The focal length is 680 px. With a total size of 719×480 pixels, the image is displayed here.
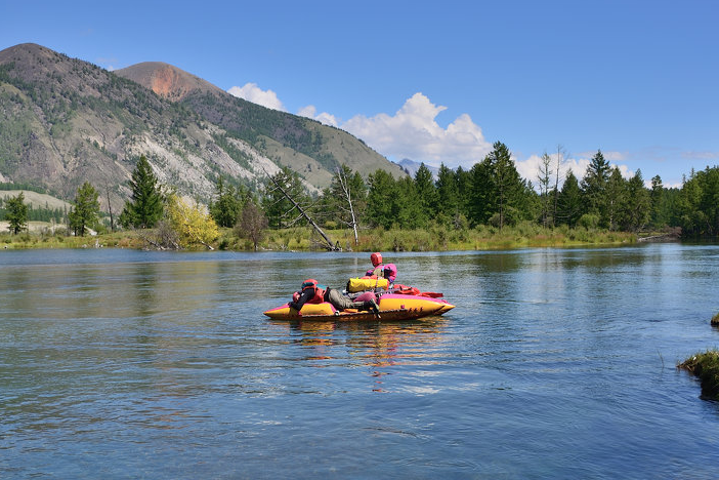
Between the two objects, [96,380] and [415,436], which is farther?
[96,380]

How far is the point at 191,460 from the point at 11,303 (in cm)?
2689

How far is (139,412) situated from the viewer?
514 inches

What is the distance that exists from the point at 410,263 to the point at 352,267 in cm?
798

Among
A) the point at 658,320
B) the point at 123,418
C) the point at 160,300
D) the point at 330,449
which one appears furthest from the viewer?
the point at 160,300

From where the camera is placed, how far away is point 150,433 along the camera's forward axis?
1165 centimetres

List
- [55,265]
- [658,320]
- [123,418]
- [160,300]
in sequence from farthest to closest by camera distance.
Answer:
[55,265] > [160,300] > [658,320] > [123,418]

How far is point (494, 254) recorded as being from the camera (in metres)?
76.4

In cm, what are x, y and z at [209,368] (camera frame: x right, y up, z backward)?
(-388, -335, -1742)

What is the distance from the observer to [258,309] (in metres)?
29.9

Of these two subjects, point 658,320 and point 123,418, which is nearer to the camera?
point 123,418

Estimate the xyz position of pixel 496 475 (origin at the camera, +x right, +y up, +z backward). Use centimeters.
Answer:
(194, -336, -950)

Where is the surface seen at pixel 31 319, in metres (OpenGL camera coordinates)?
(-13.07, -3.20, -26.93)

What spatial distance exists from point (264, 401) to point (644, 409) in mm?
7551

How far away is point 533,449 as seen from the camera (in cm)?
1065

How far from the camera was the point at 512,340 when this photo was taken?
21.4 m

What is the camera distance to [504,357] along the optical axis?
1857 cm

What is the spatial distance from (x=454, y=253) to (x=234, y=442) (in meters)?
69.2

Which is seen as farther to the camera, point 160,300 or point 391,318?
point 160,300

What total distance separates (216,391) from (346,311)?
10.9 meters

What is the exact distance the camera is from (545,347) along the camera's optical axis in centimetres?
2003

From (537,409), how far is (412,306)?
42.1ft

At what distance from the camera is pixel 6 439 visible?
11377 millimetres
